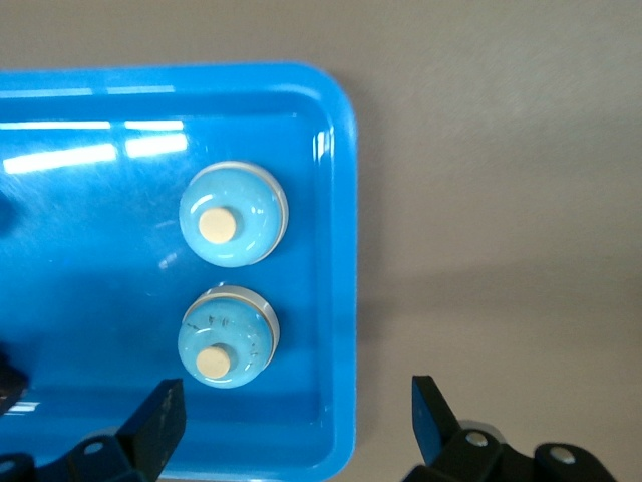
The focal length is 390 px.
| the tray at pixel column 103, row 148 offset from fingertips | left 127 mm, up 109 mm, forward 94 mm |
